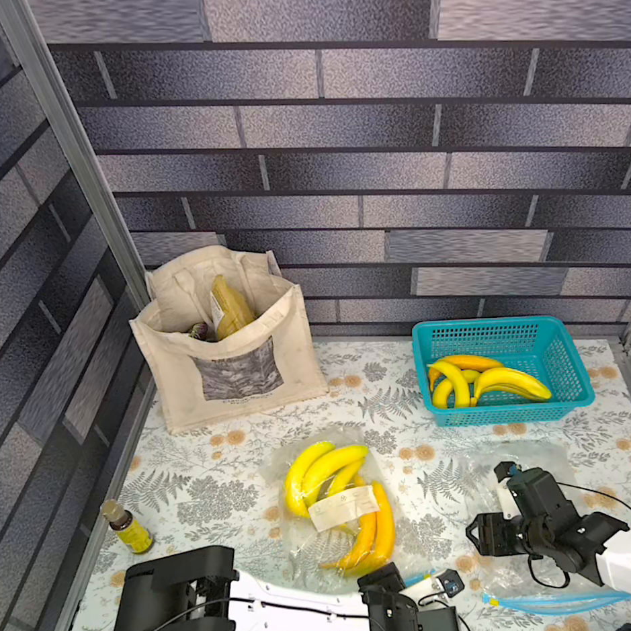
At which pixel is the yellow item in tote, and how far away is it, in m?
(237, 311), 0.957 m
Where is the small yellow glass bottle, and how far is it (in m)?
(134, 533), 0.840 m
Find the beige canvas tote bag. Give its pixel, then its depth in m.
(274, 361), 0.987 m
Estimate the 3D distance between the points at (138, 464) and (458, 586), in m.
0.702
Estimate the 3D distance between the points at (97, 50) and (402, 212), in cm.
58.1
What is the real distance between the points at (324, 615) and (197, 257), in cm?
81.7
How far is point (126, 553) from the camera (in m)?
0.884
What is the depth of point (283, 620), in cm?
47.7
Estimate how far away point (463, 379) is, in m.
1.096
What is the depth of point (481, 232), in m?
1.047
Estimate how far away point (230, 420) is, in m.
1.078
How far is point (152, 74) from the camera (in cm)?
80.6
